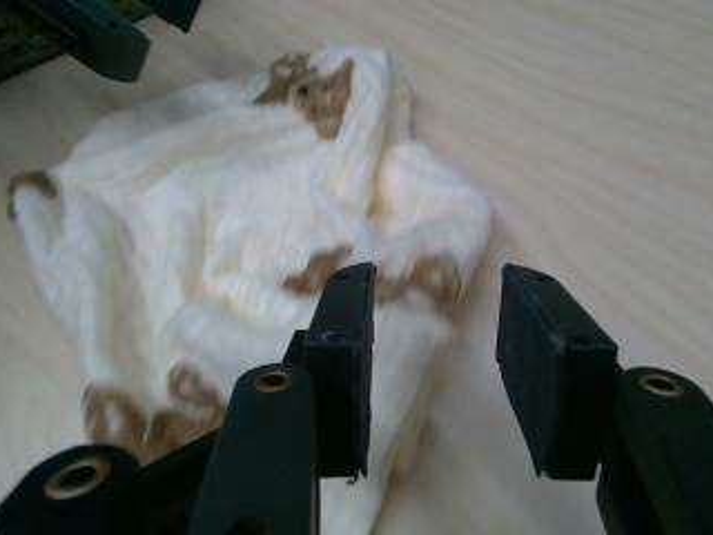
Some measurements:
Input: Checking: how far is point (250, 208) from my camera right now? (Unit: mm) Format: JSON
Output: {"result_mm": 229}
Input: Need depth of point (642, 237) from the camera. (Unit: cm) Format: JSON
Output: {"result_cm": 19.0}
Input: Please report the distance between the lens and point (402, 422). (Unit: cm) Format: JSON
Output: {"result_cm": 15.8}
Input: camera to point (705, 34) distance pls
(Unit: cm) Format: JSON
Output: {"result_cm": 26.0}
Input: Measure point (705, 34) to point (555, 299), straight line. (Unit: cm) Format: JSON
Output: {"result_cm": 27.9}
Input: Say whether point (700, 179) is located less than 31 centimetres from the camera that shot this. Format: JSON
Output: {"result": true}
